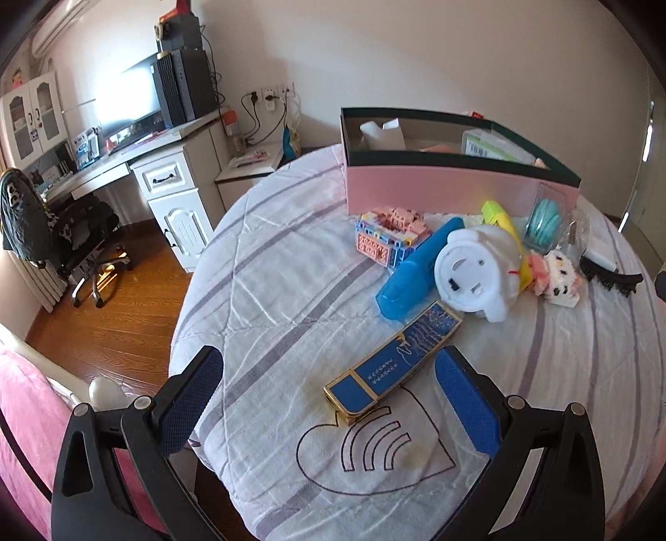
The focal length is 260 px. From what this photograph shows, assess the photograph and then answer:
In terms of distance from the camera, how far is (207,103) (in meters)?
0.947

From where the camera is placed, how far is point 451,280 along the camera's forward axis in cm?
12.9

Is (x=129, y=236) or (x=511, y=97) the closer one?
(x=511, y=97)

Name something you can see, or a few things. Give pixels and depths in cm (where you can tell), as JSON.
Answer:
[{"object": "blue-and-gold flat case", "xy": [396, 364], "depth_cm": 11.0}, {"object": "office chair", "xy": [63, 233]}, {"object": "brick building model", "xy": [389, 235], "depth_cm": 16.3}, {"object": "white round toy", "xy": [479, 271], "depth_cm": 11.3}, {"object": "white striped cloth", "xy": [283, 291], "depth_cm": 16.1}, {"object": "white desk", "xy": [162, 175], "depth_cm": 84.3}]

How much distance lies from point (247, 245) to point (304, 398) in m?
0.129

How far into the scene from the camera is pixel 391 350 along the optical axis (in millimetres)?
115

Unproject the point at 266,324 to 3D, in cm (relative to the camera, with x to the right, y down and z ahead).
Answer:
(-3.5, 3.0, 14.4)

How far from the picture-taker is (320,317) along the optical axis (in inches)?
5.73

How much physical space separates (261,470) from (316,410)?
0.132 ft

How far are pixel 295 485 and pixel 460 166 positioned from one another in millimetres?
247

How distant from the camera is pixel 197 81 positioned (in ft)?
2.686

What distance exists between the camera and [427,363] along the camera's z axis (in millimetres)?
120

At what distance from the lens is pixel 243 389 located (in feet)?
0.385

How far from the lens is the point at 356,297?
15.4 cm

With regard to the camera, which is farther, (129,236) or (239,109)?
(129,236)

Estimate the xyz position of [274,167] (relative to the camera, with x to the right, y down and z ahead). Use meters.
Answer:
(-0.229, -0.470, 1.050)

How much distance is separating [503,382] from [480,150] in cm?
23.9

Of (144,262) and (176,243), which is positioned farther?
(144,262)
